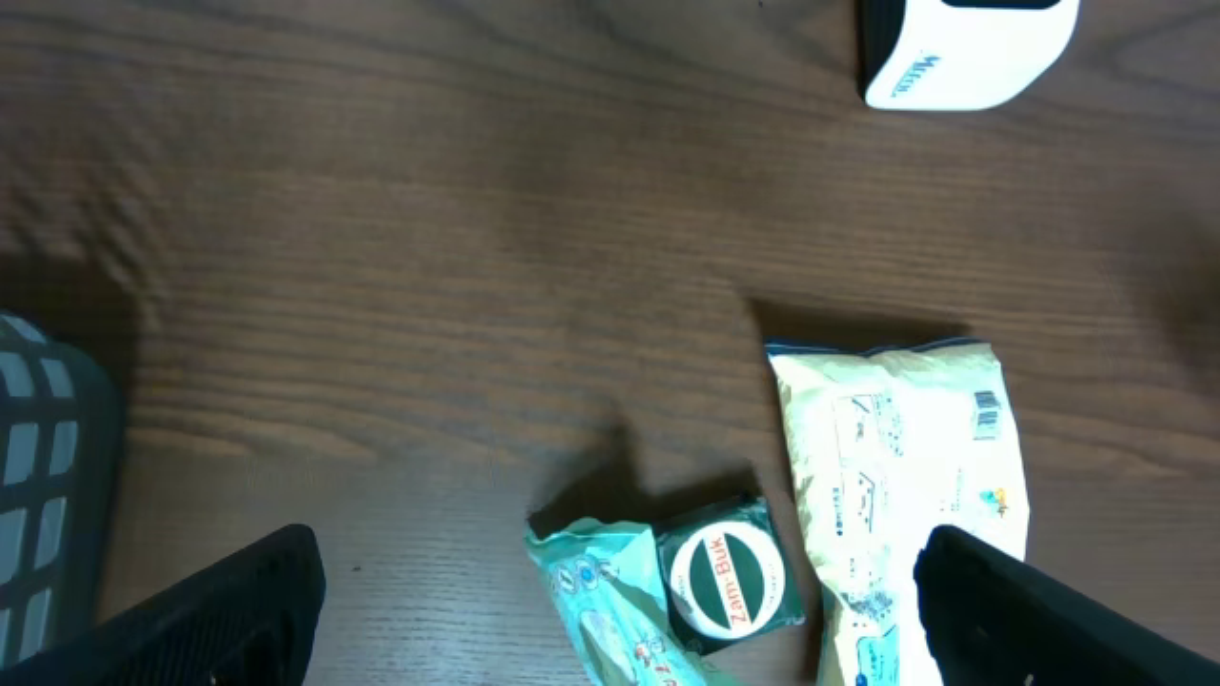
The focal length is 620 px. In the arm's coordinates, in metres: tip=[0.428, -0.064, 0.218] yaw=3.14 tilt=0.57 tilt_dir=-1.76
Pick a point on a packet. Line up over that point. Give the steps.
Packet: at (900, 425)
Where the gripper would land: (561, 457)
Gap right in the picture ≈ 0.148 m
Gap up in the picture ≈ 0.017 m
Picture right, in the arm's axes = (cos(yaw), sin(yaw)) = (cos(3.14), sin(3.14)) = (-1.000, 0.002)
Picture up, in the arm's axes = (-sin(yaw), cos(yaw)) = (-0.002, -1.000)
Move = gap right × picture right + gap up × picture up = 0.148 × (-1.000, 0.002) + 0.017 × (-0.002, -1.000) = (-0.148, -0.017) m
New position = tip + move = (0.428, -0.064) + (-0.148, -0.017) = (0.280, -0.081) m
Distance to move = √((-0.148)² + (-0.017)²) = 0.149 m
Lined up before the move (within 0.02 m)? 0.149 ≥ 0.02, so no
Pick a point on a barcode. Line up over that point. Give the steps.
Barcode: at (984, 399)
Where the gripper would land: (561, 457)
Gap right in the picture ≈ 0.199 m
Gap up in the picture ≈ 0.030 m
Picture right, in the arm's axes = (cos(yaw), sin(yaw)) = (cos(3.14), sin(3.14)) = (-1.000, 0.002)
Picture up, in the arm's axes = (-sin(yaw), cos(yaw)) = (-0.002, -1.000)
Move = gap right × picture right + gap up × picture up = 0.199 × (-1.000, 0.002) + 0.030 × (-0.002, -1.000) = (-0.199, -0.030) m
New position = tip + move = (0.428, -0.064) + (-0.199, -0.030) = (0.229, -0.094) m
Distance to move = √((-0.199)² + (-0.030)²) = 0.201 m
Lined up before the move (within 0.02 m)? 0.201 ≥ 0.02, so no
